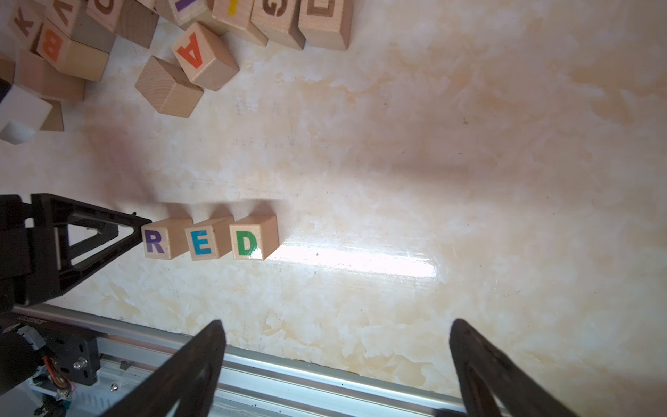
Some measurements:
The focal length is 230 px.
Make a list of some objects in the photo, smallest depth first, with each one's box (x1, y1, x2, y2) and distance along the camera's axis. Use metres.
wooden letter block: [298, 0, 354, 50]; 0.155 m
wooden letter block: [251, 0, 305, 50]; 0.160 m
wooden letter block: [172, 22, 239, 91]; 0.176 m
wooden letter block: [135, 56, 203, 118]; 0.186 m
wooden letter block: [87, 0, 159, 48]; 0.191 m
wooden letter block: [229, 215, 279, 260]; 0.194 m
wooden letter block: [185, 216, 234, 261]; 0.203 m
wooden letter block: [141, 218, 192, 260]; 0.215 m

